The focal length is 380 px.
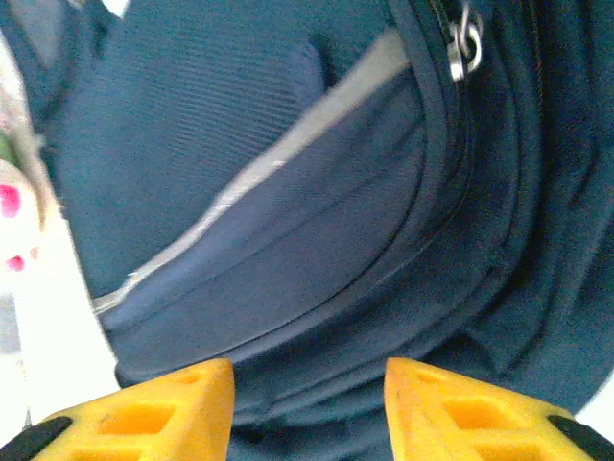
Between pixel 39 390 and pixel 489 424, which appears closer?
pixel 489 424

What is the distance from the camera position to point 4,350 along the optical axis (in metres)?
0.620

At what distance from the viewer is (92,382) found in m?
0.417

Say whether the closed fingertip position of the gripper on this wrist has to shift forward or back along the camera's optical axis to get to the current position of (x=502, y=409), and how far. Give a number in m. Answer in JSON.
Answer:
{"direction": "back", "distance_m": 0.025}

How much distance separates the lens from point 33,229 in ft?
1.428

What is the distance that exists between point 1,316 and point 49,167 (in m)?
0.530

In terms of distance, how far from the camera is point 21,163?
47.2 cm

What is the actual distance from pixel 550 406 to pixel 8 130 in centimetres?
62.9

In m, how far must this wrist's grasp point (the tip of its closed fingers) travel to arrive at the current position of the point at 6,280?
0.711

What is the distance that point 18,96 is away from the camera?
0.453 meters

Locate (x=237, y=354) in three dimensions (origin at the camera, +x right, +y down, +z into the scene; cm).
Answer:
(-2.8, 4.8, 15.0)

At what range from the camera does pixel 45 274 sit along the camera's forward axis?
470 millimetres

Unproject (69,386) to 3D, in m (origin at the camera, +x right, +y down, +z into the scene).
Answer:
(-0.297, 0.189, 0.466)

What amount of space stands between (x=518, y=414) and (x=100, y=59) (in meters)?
0.216

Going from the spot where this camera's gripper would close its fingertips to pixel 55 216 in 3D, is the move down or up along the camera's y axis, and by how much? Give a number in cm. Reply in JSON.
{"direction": "up", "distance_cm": 5.6}

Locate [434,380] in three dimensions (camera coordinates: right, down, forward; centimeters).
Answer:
(2.6, 3.0, 7.8)

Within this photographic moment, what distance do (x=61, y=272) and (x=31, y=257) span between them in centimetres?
9.9

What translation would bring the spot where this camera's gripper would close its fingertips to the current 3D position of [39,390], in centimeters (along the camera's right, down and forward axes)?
(-39.6, 19.5, 45.9)

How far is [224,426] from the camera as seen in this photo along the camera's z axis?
8.5 centimetres

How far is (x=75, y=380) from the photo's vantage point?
0.451 metres

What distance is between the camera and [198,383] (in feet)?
0.248

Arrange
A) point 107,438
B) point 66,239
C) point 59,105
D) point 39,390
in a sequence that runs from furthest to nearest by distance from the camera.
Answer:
point 39,390
point 66,239
point 59,105
point 107,438

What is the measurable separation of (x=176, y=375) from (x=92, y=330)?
383 millimetres

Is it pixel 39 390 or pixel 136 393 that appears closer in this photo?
pixel 136 393

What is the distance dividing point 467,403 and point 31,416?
0.760 meters

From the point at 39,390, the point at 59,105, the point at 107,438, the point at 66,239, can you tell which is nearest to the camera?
the point at 107,438

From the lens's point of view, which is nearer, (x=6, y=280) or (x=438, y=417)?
(x=438, y=417)
